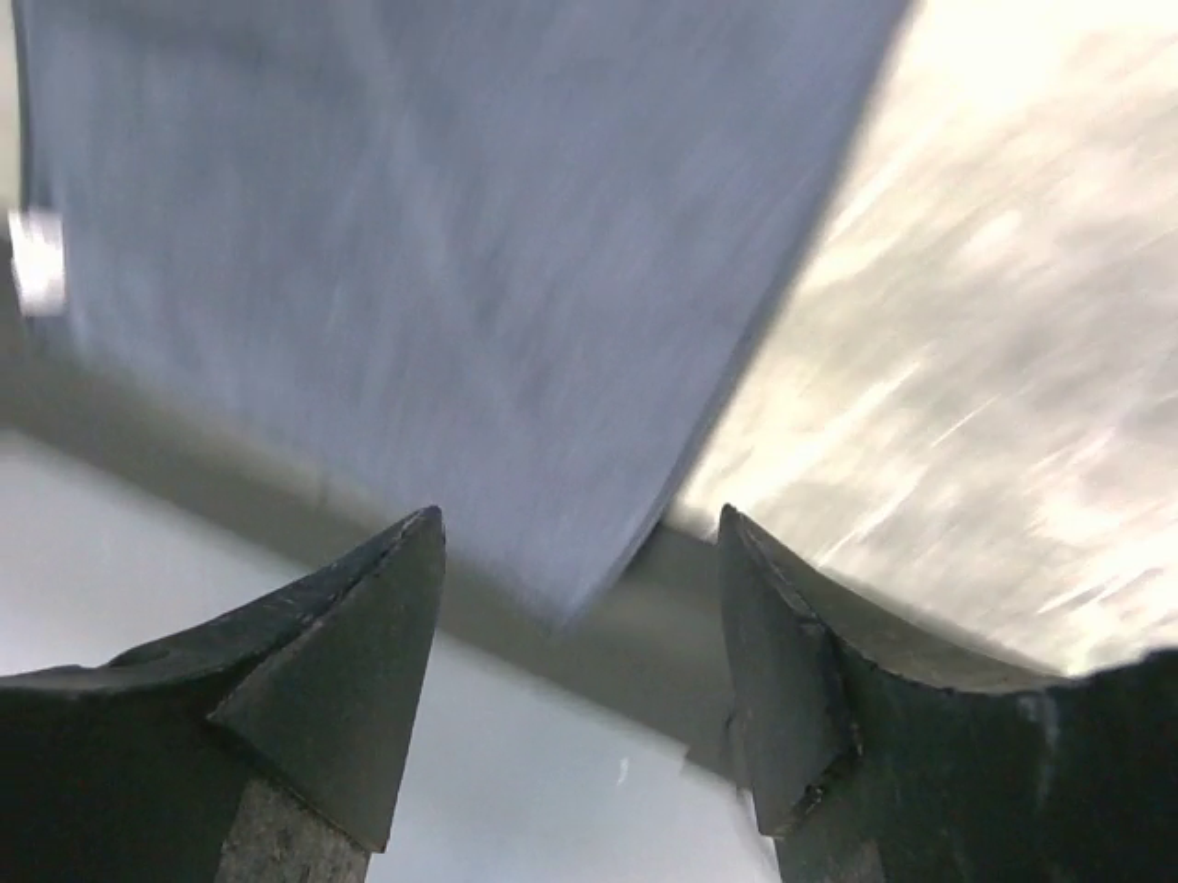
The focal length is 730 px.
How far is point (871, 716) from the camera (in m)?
0.061
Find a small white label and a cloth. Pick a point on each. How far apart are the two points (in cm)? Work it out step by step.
Small white label: at (39, 240), depth: about 30.8 cm
Cloth: at (472, 252), depth: about 25.6 cm
Difference across the image: about 19.7 cm
Depth difference = 30.8 - 25.6 = 5.2 cm
Straight-line distance = sqrt(difference across the image^2 + depth difference^2) = sqrt(19.7^2 + 5.2^2) = 20.4 cm
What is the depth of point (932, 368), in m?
0.227
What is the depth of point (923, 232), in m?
0.211
